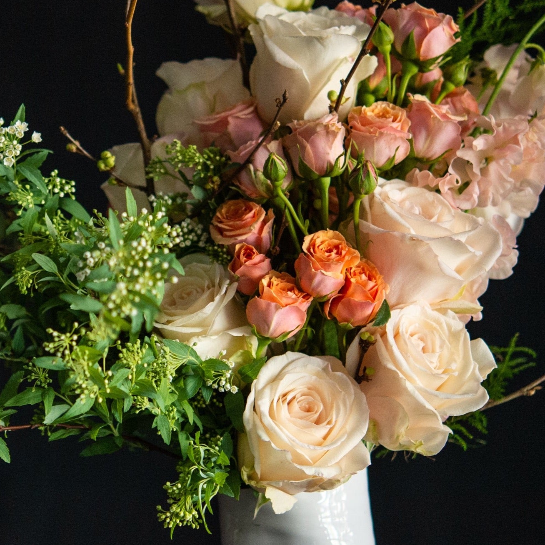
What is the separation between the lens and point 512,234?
0.75 metres

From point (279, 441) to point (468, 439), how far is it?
69 cm

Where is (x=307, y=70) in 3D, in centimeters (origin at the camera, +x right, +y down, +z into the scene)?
(3, -18, 69)

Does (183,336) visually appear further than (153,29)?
No

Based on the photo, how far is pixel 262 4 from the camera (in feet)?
2.55

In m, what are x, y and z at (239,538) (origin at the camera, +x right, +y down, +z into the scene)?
(-0.03, 0.26, 0.79)

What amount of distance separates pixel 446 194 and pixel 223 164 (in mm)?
201

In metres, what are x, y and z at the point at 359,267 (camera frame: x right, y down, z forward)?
(0.07, 0.00, 0.65)

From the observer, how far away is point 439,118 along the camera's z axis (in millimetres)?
697

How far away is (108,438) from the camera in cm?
71

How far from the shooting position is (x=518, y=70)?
0.81 m

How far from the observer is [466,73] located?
786mm

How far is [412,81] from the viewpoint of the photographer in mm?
767

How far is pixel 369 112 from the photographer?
69 cm

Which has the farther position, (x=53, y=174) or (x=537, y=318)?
(x=537, y=318)

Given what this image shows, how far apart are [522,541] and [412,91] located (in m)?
0.80

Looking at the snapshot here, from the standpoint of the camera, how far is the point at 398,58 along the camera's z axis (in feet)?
2.47

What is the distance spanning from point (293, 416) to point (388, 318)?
11cm

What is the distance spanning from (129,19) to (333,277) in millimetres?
262

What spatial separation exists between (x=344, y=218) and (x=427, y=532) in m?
0.76
